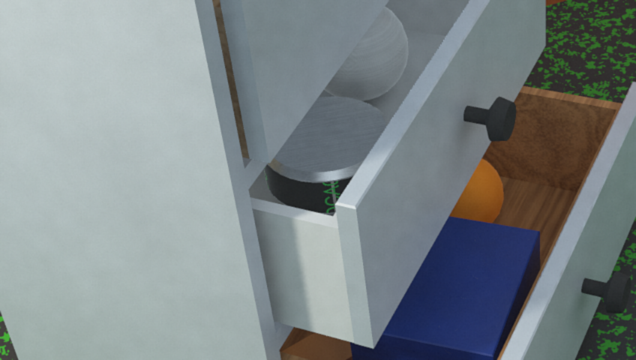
z offset the spot at column 42, row 349 from the spot at column 157, row 238 (inches) ... 5.1
farther from viewpoint the box @ column 462, row 295 vs the spot at column 223, row 133 ... box @ column 462, row 295
the can @ column 324, row 153 depth value (inches) ... 33.5
camera depth of the spot at column 418, row 181 (inches) ... 30.8
